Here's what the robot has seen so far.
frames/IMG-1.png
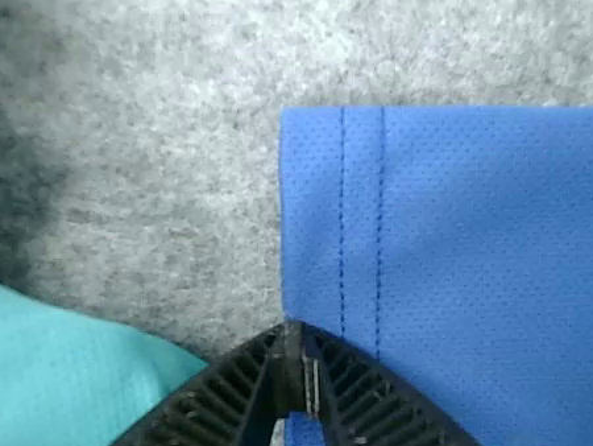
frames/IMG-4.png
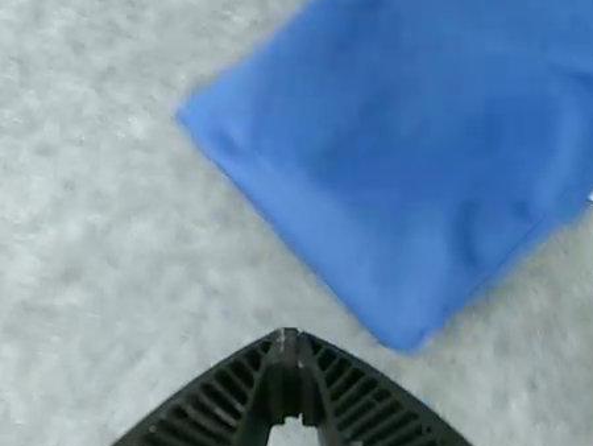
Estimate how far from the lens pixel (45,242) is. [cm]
26.4cm

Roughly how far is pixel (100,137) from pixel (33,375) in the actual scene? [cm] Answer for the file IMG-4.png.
10.5cm

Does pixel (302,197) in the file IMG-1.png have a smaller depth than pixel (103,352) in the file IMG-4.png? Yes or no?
yes

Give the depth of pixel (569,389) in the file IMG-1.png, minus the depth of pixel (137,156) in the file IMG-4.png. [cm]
-14.7cm

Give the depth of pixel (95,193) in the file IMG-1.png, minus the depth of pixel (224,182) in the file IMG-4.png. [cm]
-14.2cm

